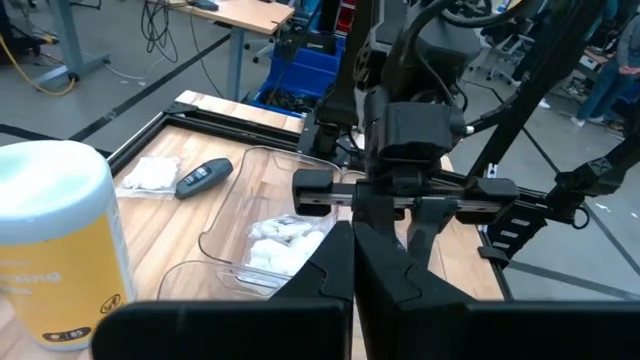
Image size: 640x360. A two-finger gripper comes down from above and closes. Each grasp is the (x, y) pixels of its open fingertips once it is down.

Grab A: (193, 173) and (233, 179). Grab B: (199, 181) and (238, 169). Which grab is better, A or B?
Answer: A

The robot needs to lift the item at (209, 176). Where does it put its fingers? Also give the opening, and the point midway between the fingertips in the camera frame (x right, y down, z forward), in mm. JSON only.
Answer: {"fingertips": [[184, 173], [213, 196]], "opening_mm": 84, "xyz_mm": [-229, 3, 599]}

